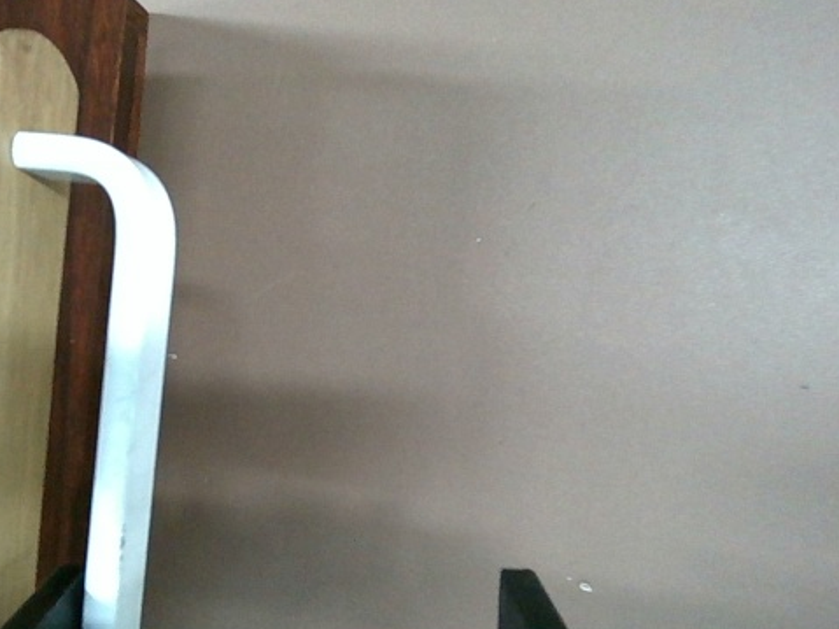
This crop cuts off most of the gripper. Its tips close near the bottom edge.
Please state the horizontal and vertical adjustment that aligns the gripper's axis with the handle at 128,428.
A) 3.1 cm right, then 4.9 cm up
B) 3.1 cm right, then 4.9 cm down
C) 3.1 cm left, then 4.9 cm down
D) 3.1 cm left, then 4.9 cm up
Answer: D)
